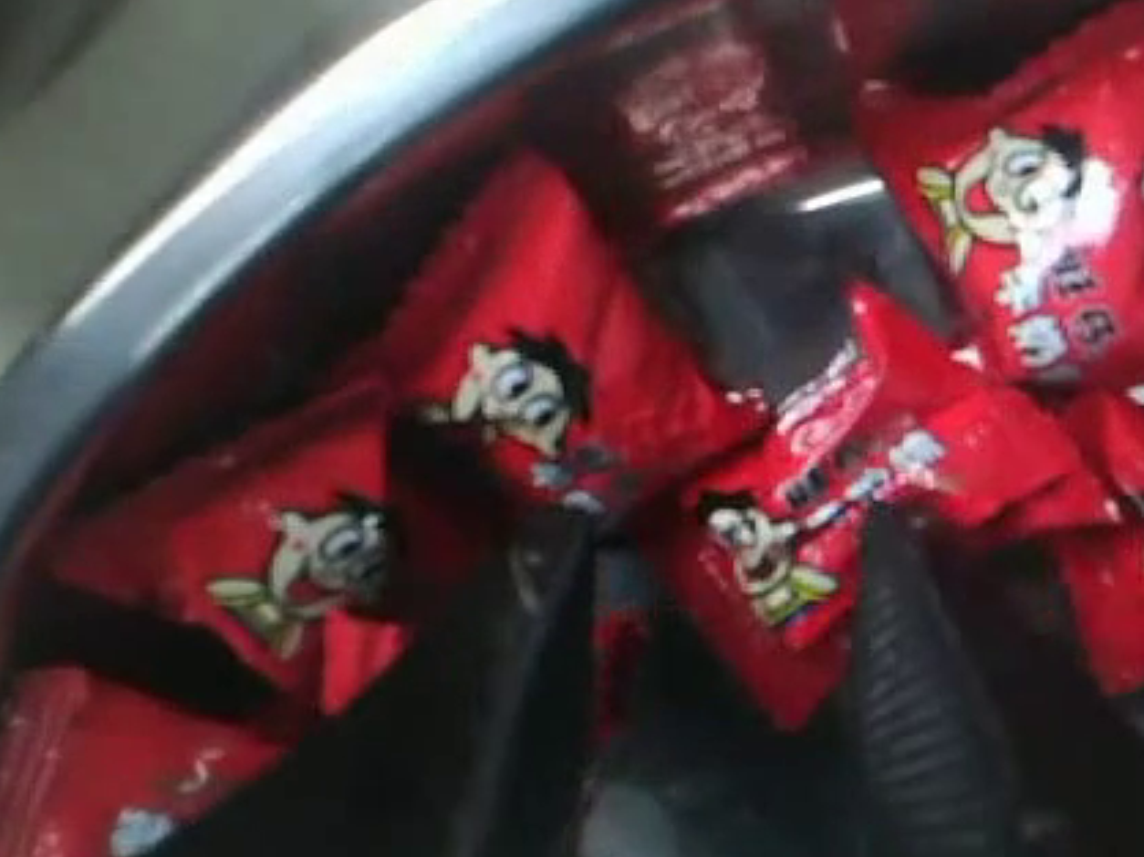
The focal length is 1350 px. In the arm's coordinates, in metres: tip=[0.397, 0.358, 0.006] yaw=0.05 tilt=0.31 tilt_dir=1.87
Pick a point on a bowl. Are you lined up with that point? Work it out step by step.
Bowl: at (250, 228)
Where the gripper would land: (738, 576)
Offset right in the image ~ -0.036 m
Offset up in the image ~ 0.034 m
Image right, in the arm's axes = (cos(yaw), sin(yaw)) = (cos(0.05), sin(0.05)) = (0.999, 0.050)
Image up, in the arm's axes = (-sin(yaw), cos(yaw)) = (-0.050, 0.999)
Move = offset right * image right + offset up * image up = -0.036 * (0.999, 0.050) + 0.034 * (-0.050, 0.999) = (-0.038, 0.032) m
Target = tip + move = (0.397, 0.358) + (-0.038, 0.032) = (0.359, 0.390) m
Length of the move = sqrt((-0.038)**2 + 0.032**2) = 0.050 m
Lined up (within 0.02 m)? 0.050 >= 0.02, so no
